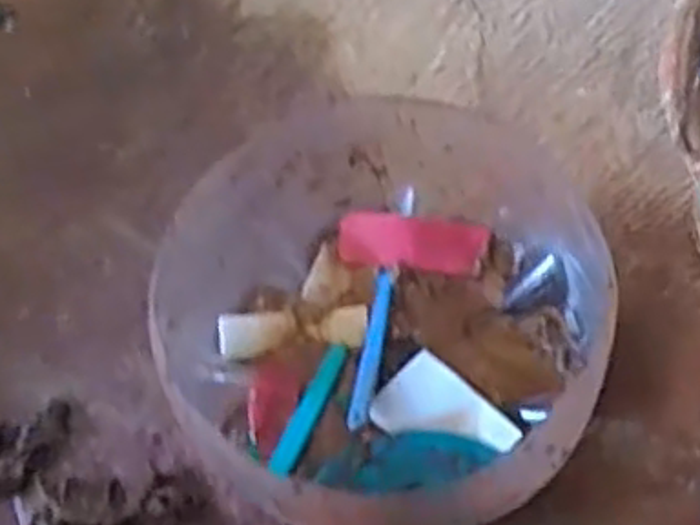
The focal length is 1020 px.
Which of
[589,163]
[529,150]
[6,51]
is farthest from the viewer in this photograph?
[6,51]

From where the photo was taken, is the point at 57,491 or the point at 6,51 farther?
the point at 6,51

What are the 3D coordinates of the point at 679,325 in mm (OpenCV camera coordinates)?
(210, 40, 633)

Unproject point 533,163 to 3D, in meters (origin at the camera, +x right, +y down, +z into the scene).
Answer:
(0.106, -0.057, 0.588)

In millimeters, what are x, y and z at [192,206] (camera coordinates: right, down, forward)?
(-88, -30, 596)

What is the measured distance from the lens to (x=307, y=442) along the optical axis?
0.596 meters

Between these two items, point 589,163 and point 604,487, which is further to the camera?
point 589,163

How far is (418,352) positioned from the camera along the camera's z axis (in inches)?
24.55

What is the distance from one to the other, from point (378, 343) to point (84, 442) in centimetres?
18.7

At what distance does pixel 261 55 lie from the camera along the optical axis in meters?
0.774

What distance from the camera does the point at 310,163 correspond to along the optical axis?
64.1cm

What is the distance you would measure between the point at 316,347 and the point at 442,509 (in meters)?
0.160

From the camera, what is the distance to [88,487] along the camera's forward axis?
612 millimetres

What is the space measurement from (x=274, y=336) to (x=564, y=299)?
18.2 cm

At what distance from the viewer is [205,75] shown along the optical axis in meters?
0.767

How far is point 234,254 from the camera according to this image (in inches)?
24.88

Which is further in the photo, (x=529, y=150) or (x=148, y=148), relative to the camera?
(x=148, y=148)

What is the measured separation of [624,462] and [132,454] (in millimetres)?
298

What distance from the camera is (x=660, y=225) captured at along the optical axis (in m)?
0.677

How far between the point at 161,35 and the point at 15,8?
0.383ft

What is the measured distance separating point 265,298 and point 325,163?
93mm

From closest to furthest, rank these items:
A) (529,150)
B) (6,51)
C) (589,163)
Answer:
1. (529,150)
2. (589,163)
3. (6,51)

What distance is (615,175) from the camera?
70.2cm
